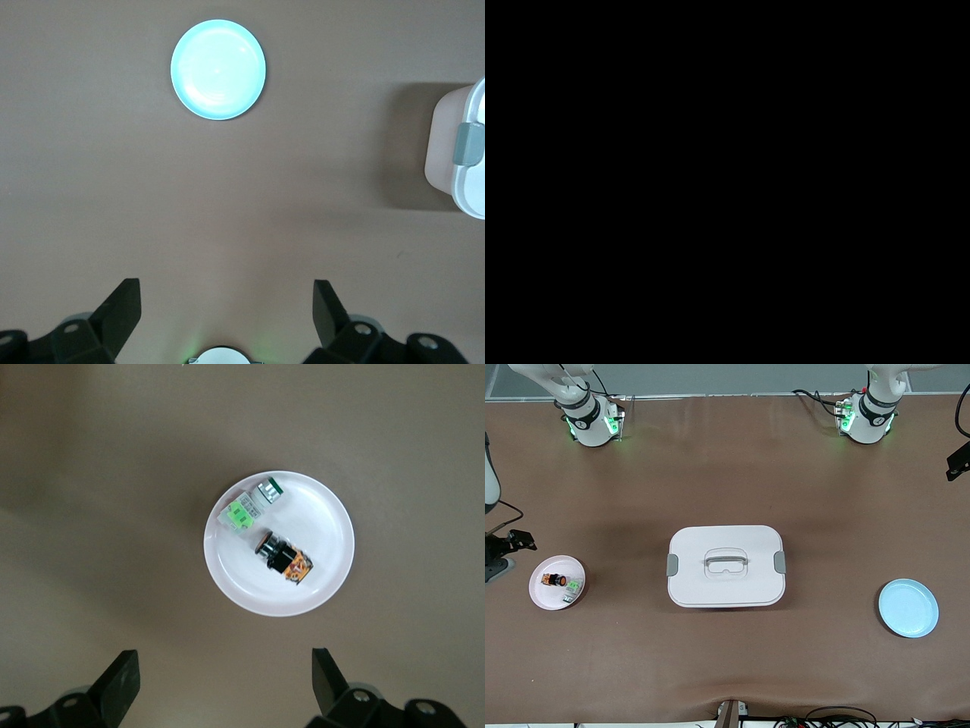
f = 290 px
Q1. Quick one: depth of the point at (319,62)? Use inches. Answer in JSON.
A1. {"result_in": 22.6}

Q2. From where the camera stands, is the point at (13,266) or the blue plate at (218,69) closer? Answer in JSON.
A2. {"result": "blue plate at (218,69)"}

Q3. Estimate the camera's range to the point at (387,47). Use inches. Answer in JSON.
A3. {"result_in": 22.1}

